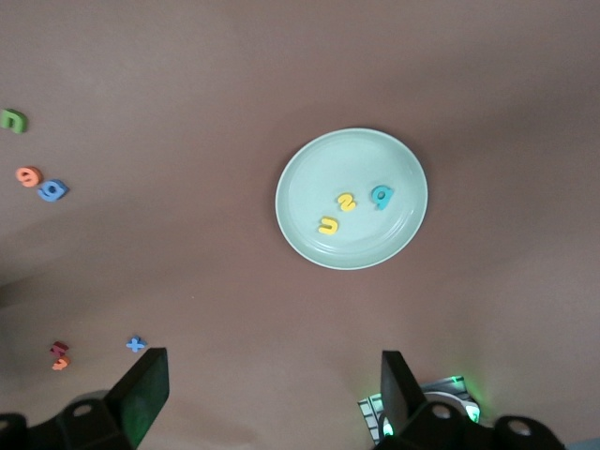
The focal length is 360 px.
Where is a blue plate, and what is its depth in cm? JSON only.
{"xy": [361, 163], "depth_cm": 46.9}
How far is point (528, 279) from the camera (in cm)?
55.3
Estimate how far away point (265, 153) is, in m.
0.466
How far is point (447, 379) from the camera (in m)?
0.649
